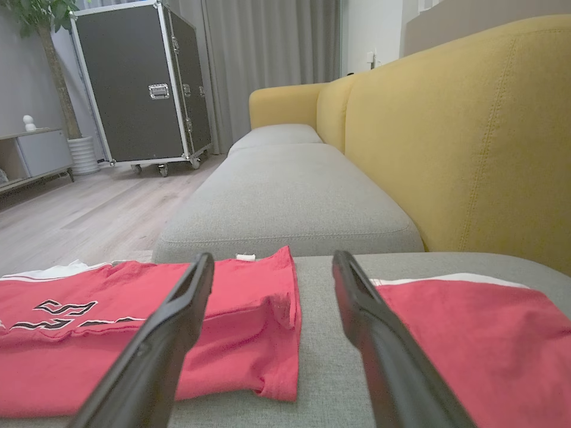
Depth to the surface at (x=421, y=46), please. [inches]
54.6 in
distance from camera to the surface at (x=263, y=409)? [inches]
7.4 in
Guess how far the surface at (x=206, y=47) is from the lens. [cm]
321.5 cm
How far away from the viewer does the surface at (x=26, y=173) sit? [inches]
84.0 in
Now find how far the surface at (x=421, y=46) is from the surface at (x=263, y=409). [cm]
161.2 cm
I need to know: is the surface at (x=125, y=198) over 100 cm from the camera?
Yes
